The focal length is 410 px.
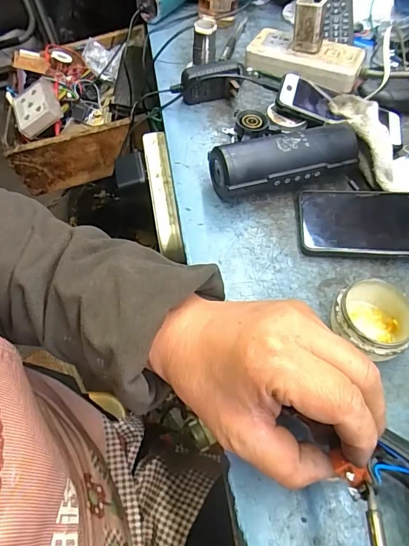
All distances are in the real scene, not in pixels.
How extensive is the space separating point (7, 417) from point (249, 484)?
0.524 ft

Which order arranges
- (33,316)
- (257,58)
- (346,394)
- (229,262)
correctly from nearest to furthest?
(346,394) < (33,316) < (229,262) < (257,58)

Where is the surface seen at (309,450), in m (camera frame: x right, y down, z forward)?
(0.058, 0.097, 0.230)

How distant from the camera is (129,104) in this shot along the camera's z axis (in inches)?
26.16

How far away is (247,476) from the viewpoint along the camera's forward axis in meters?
0.28

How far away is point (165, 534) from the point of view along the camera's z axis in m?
0.37

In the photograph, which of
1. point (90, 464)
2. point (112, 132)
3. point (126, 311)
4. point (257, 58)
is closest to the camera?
point (126, 311)

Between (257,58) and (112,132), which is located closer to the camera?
(257,58)

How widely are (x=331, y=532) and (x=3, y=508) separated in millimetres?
195

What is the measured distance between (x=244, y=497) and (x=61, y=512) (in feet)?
0.37

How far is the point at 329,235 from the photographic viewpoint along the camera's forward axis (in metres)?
0.39

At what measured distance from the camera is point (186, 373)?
0.24 metres

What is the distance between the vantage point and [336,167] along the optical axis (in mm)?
411

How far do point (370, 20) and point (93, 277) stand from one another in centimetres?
57.6

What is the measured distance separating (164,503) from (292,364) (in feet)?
0.85

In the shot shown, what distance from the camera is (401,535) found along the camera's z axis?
27.0 cm

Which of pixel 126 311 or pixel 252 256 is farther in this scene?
pixel 252 256

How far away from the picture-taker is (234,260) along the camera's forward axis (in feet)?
1.24

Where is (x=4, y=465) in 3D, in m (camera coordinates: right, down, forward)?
(-0.093, 0.089, 0.202)

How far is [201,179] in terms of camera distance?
43.4 centimetres

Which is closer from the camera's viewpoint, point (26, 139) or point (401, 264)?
point (401, 264)

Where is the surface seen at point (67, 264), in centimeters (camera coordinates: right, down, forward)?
(-9.3, -0.6, 28.3)

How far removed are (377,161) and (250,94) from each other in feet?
0.70
